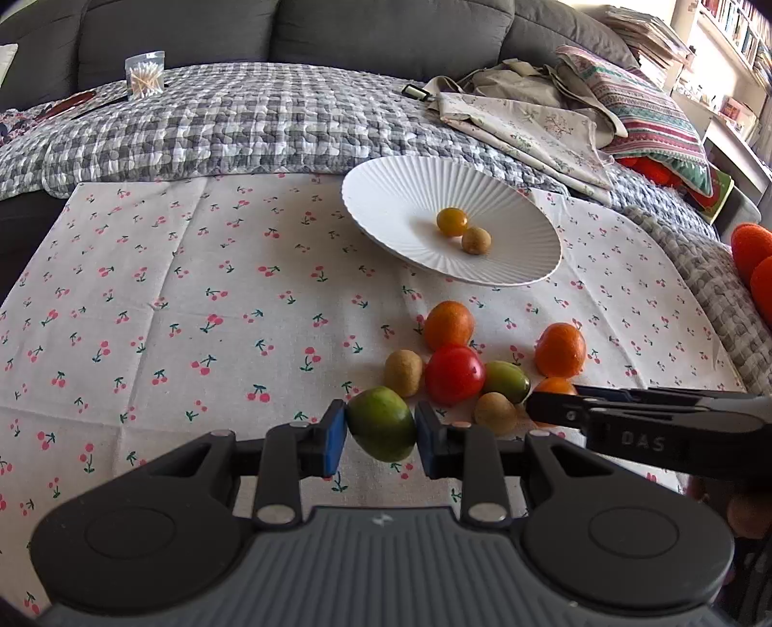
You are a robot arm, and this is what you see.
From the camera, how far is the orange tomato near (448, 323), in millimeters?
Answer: 236 mm
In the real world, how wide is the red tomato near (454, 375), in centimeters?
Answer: 3.7 cm
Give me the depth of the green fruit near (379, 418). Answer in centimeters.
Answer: 13.6 cm
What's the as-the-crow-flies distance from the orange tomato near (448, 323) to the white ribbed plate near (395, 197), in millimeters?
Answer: 176 mm
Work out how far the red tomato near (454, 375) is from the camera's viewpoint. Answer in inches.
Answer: 8.4 in
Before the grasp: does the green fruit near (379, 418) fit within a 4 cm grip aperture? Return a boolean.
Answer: true
